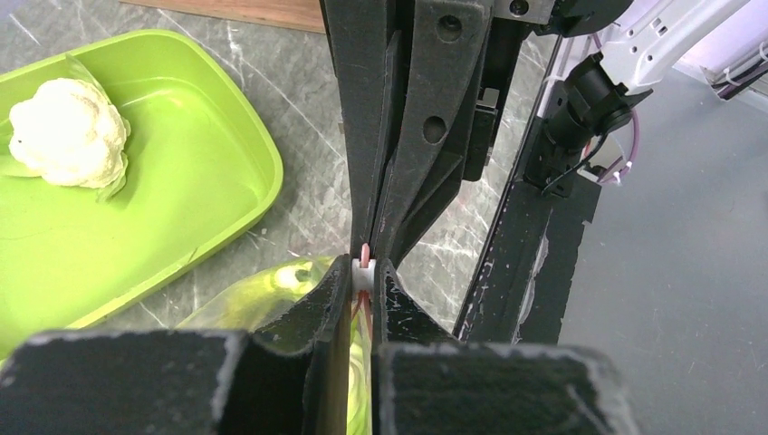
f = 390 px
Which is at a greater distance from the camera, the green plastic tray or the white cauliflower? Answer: green plastic tray
